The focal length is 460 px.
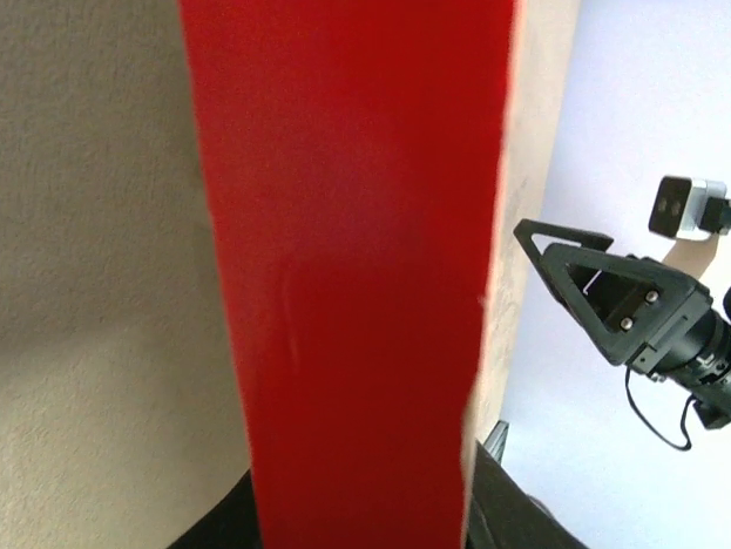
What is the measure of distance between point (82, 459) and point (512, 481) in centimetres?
9.7

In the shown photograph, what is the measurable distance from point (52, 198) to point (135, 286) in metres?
0.03

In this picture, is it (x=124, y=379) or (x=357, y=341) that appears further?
(x=124, y=379)

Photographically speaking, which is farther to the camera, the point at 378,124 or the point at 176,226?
the point at 176,226

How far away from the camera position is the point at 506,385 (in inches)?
30.34

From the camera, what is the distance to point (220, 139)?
0.160 ft

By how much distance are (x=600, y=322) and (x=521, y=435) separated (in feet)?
1.87

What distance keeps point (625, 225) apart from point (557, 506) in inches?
18.47

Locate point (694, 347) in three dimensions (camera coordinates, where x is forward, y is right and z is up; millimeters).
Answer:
(301, 219, -49)

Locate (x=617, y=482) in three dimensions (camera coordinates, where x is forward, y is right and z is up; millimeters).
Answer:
(704, 394, -325)

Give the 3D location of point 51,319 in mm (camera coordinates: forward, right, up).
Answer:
(94, -65, -9)

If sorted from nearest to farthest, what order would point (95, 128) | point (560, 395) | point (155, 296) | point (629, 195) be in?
point (95, 128) → point (155, 296) → point (629, 195) → point (560, 395)

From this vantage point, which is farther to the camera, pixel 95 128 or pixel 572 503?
pixel 572 503

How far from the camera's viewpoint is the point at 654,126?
650 mm

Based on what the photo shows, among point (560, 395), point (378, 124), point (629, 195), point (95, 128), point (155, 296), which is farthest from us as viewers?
point (560, 395)

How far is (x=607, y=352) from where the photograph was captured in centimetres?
27.3

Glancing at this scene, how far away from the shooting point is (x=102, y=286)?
101 mm

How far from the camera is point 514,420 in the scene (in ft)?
2.54

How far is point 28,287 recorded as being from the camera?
89 millimetres

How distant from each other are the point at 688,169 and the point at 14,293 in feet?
2.53

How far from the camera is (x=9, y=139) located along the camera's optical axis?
3.20 inches

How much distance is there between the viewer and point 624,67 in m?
0.66

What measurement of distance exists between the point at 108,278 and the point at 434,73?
0.09 m
